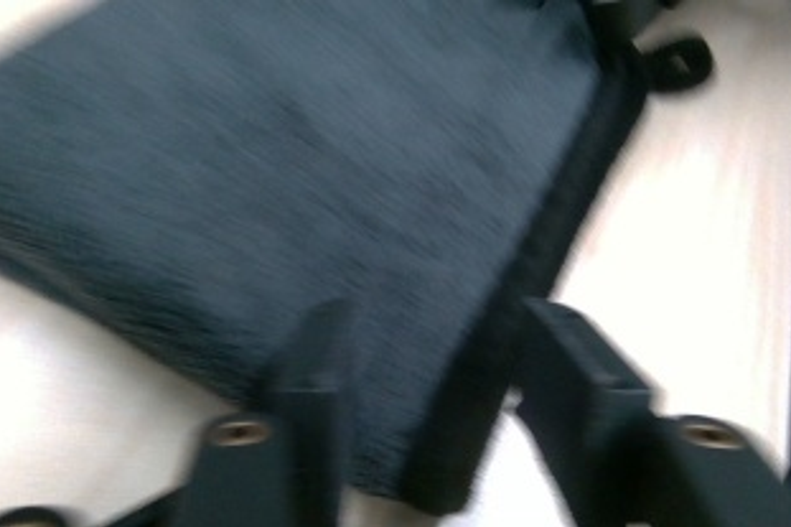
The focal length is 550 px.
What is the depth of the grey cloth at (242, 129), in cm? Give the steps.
Real size ≈ 12.3 cm
Endpoints: (54, 33), (507, 265)
Apparent size = √((507 - 54)² + (265 - 33)²) = 509 px
Depth = focal length × real size / apparent size = 550 × 12.3 / 509 = 13.3 cm
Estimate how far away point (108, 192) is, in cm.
11.8
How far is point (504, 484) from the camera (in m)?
0.131
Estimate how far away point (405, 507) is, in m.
0.117
